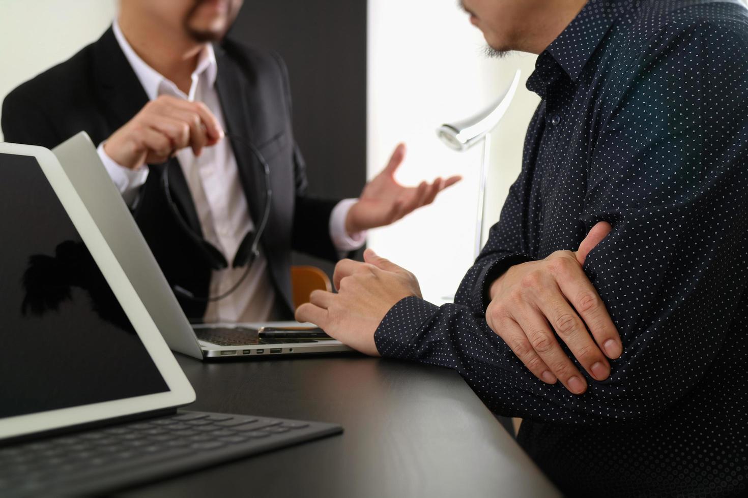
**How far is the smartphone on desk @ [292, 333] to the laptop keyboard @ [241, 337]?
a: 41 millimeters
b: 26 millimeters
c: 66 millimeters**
c

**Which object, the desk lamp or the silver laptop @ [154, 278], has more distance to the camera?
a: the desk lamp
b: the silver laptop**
a

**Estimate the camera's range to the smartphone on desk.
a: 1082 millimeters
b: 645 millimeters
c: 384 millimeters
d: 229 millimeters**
a

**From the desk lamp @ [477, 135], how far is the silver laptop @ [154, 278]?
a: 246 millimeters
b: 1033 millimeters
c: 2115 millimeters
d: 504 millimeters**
b

